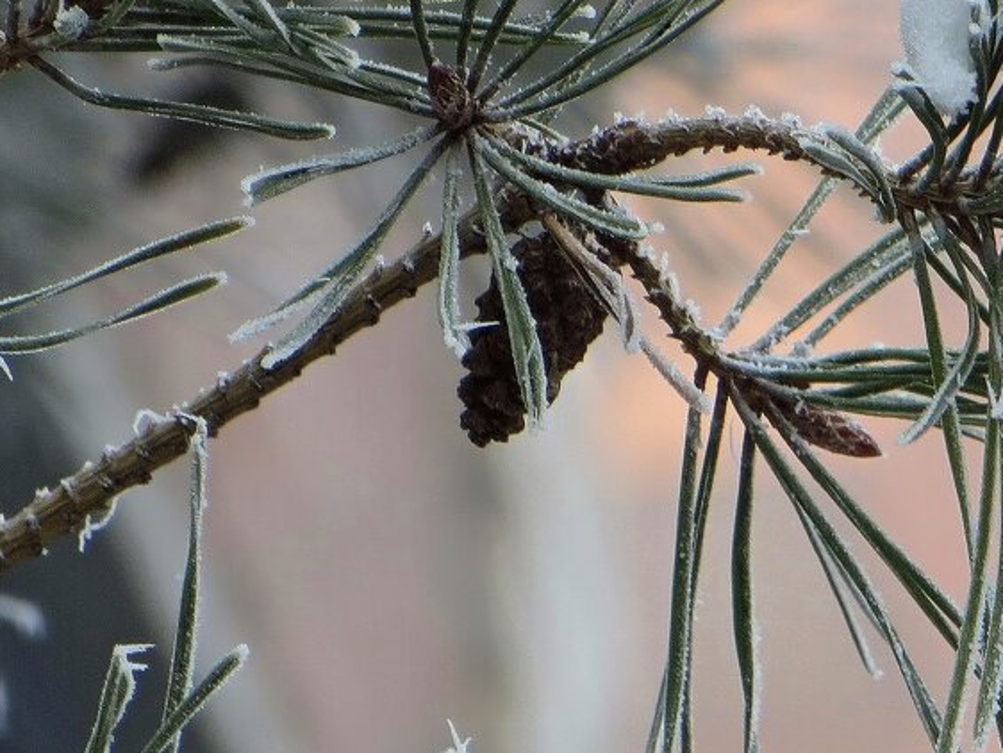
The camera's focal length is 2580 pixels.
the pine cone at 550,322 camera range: 35.9 centimeters
